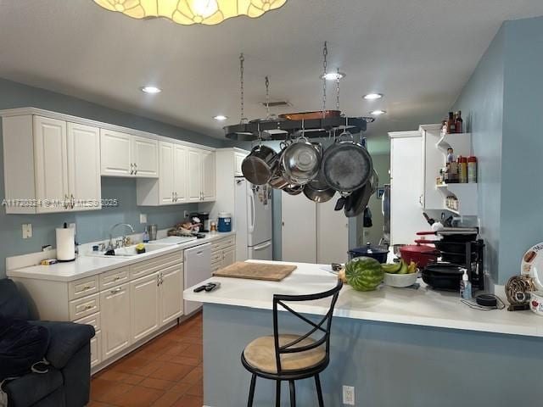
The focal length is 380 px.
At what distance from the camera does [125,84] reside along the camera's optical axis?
3139 mm

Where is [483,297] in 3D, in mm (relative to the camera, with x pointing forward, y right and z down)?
(2031, 1140, 505)

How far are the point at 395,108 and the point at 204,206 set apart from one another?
9.90ft

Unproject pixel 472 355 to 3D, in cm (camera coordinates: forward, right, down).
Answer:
(196, 105, 79)

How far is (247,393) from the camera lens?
93.9 inches

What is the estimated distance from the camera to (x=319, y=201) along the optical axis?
283 centimetres

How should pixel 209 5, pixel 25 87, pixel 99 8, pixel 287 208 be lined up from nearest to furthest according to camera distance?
pixel 209 5, pixel 99 8, pixel 25 87, pixel 287 208

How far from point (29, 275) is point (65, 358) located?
0.89 metres

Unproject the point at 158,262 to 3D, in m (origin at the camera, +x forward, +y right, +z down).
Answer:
(3.89, -1.17, 0.61)

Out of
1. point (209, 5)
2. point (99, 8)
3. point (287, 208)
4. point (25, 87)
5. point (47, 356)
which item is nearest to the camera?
point (209, 5)

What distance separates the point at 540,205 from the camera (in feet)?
6.57

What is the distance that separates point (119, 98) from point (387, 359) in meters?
3.21

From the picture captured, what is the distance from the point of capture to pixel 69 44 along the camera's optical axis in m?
2.30

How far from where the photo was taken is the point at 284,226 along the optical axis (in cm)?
648

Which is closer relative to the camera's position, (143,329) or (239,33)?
(239,33)

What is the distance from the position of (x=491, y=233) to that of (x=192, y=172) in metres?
3.69

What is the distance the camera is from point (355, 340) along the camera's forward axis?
2184mm

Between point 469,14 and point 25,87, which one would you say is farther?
point 25,87

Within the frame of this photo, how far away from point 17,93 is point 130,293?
1936mm

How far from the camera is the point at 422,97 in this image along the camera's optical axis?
146 inches

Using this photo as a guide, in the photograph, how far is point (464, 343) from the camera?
1.97 m

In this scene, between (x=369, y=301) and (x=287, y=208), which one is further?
(x=287, y=208)

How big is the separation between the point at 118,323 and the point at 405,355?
2450 millimetres
